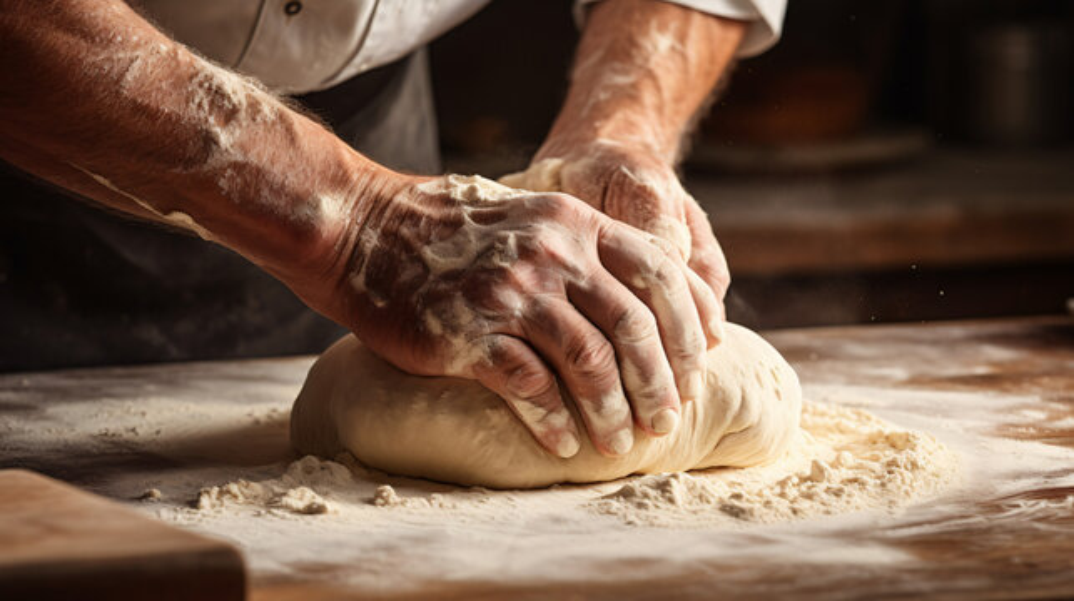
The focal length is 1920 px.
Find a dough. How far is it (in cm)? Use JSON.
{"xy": [506, 449], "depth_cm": 88.6}
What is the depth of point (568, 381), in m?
0.885
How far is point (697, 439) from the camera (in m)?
0.919
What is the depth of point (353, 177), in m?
0.907
